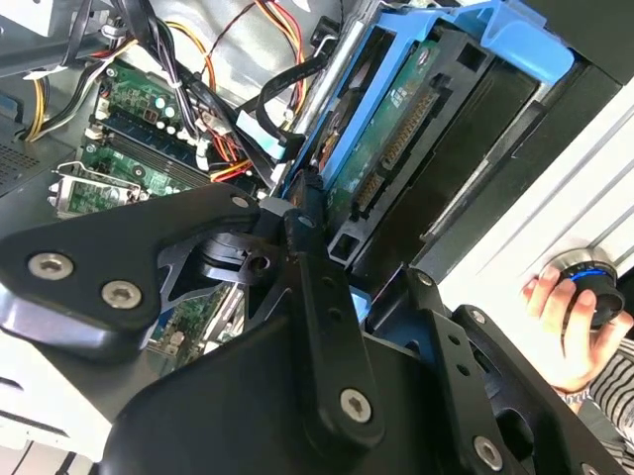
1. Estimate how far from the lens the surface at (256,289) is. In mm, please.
109 millimeters
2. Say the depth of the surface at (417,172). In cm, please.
12.1 centimeters
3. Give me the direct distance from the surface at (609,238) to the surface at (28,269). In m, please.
0.483 meters
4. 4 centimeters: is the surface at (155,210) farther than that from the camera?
yep
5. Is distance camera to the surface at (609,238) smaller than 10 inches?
nope
